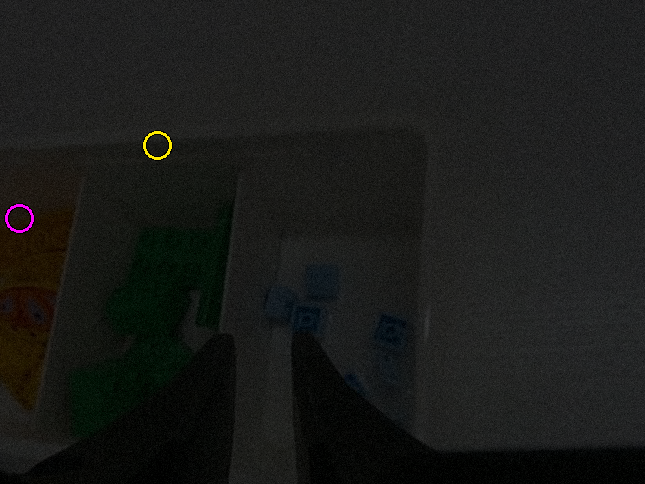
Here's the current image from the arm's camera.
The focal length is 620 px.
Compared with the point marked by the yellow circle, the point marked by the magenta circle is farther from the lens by 9.3 cm.
